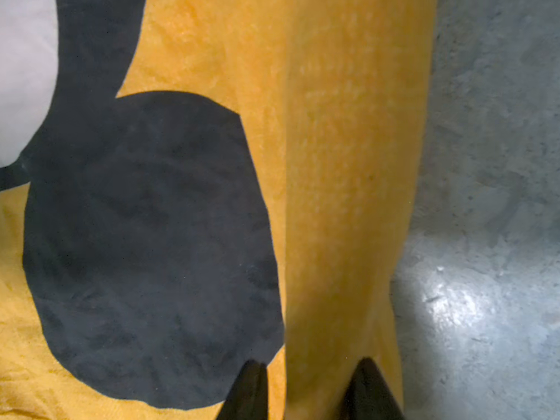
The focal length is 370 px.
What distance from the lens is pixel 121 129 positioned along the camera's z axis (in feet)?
0.52

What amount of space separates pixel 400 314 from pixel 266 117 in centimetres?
8.4

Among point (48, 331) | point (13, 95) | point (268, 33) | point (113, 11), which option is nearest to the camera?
point (268, 33)

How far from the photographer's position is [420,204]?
5.02 inches

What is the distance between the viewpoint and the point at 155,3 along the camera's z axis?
0.439 ft

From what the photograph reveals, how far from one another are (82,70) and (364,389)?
0.15m

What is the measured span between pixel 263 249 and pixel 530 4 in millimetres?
117

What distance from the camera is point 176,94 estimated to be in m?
0.14

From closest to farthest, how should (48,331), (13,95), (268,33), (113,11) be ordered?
1. (268,33)
2. (113,11)
3. (13,95)
4. (48,331)

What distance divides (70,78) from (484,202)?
0.17 m

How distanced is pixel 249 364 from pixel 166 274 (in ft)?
0.29

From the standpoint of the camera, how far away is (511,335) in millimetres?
131

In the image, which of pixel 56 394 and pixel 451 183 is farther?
pixel 56 394

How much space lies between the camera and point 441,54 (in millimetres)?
112

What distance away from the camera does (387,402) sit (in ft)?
0.27

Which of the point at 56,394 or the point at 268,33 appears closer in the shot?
the point at 268,33

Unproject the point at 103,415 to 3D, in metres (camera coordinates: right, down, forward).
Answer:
(-0.093, 0.100, 0.213)

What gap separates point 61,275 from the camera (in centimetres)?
19.3

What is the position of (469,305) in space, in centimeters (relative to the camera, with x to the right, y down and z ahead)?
(6.7, 3.1, 13.2)

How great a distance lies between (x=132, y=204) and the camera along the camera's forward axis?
166 mm

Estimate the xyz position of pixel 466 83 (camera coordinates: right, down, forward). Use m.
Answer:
(0.059, -0.037, 0.112)

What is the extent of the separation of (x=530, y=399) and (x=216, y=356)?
12.3 centimetres
